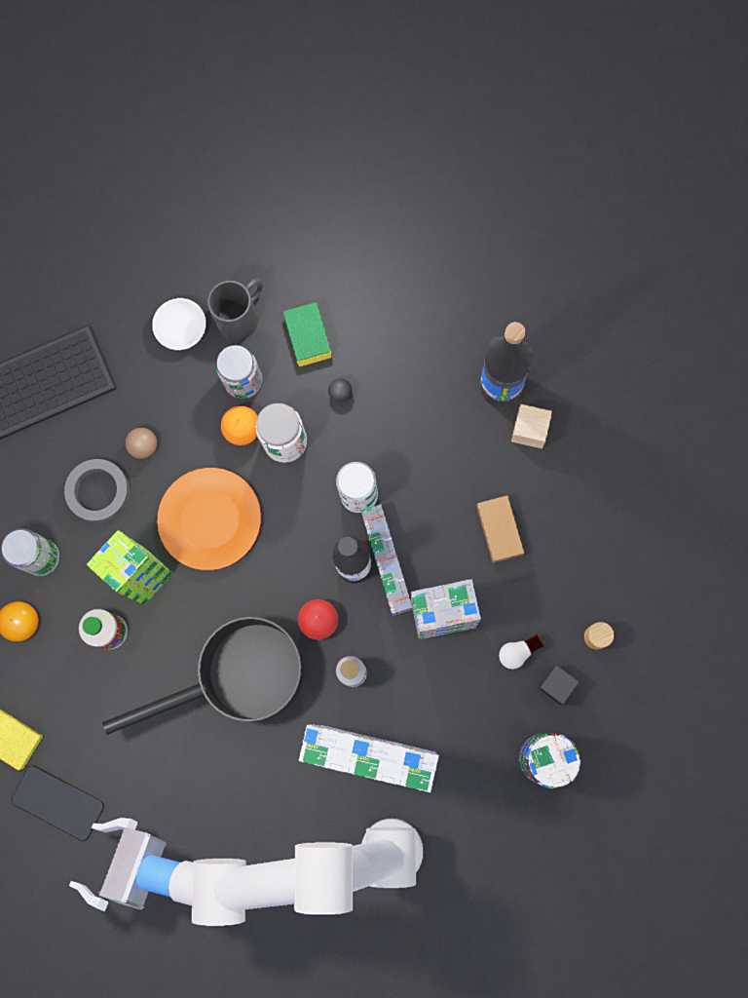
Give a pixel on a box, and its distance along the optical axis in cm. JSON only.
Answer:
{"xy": [445, 609], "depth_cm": 187.9}

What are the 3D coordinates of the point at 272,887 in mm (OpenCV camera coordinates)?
(-140, 536, 1628)

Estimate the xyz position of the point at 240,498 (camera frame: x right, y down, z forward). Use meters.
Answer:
(-0.236, -0.001, 2.083)

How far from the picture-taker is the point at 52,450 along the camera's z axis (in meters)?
2.120

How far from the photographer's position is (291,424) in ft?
6.512

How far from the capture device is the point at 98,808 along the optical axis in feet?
6.528

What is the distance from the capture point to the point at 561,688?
196.6 centimetres

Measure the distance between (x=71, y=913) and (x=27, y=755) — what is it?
0.889ft

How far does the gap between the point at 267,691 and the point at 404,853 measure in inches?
14.57

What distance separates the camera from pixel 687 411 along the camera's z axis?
2.098 meters

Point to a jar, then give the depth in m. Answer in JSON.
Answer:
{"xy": [239, 371], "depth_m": 2.024}

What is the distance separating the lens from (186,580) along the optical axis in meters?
2.068

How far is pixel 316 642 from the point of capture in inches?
80.31

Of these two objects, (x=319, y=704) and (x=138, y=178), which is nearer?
(x=319, y=704)

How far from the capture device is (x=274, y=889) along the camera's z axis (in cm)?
162.6

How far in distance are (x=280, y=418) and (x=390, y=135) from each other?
0.622m

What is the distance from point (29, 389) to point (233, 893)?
97.7 cm

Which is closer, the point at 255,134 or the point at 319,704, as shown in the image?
the point at 319,704
